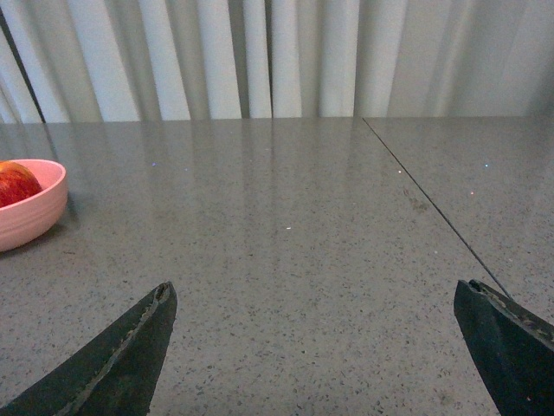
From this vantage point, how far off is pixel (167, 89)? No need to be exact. approximately 694 mm
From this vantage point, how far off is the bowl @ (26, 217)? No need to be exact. approximately 300 mm
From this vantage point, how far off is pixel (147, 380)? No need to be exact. approximately 83 mm
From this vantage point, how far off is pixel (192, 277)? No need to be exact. approximately 291 mm
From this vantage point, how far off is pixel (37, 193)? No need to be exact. approximately 337 mm
